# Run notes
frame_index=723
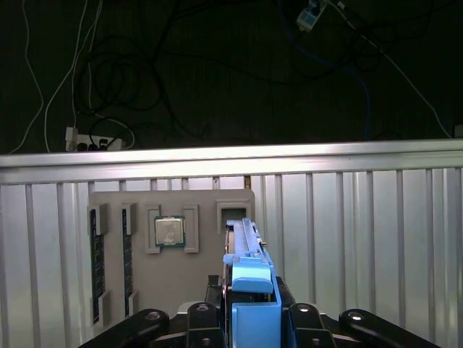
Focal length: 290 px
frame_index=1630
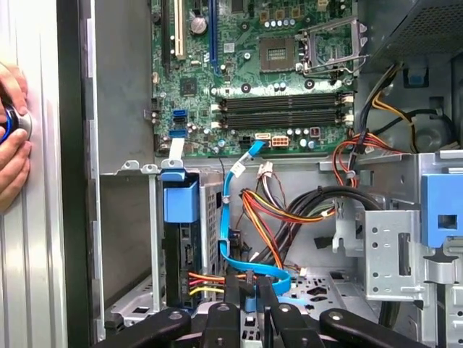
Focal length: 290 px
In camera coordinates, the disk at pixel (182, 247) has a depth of 22.0 centimetres.
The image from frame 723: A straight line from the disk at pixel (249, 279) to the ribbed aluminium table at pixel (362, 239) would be 30.0 centimetres long.
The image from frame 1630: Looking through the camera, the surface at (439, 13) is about 21.3 centimetres away.
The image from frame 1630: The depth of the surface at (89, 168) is 21.5 centimetres.
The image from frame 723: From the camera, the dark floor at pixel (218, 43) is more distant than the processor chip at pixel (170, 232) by 85.0 centimetres.
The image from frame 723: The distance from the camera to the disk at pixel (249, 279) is 12.5 centimetres.
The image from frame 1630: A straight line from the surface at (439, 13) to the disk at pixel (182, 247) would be 26.3 centimetres long.
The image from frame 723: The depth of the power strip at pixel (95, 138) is 119.7 centimetres.
